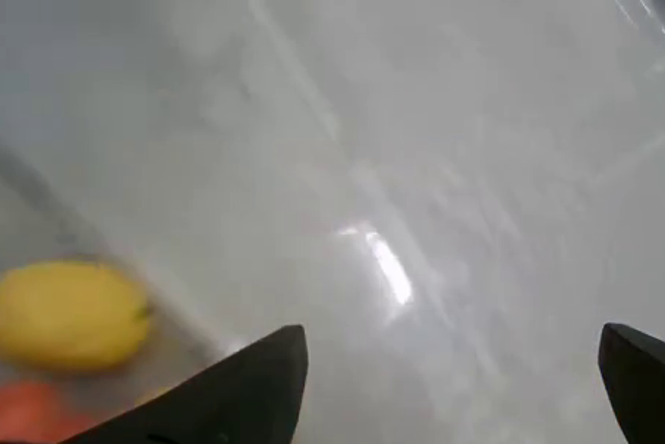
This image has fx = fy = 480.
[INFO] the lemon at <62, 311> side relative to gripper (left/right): Left
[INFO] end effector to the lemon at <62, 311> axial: 8 centimetres
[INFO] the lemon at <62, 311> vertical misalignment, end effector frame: Down 3 centimetres
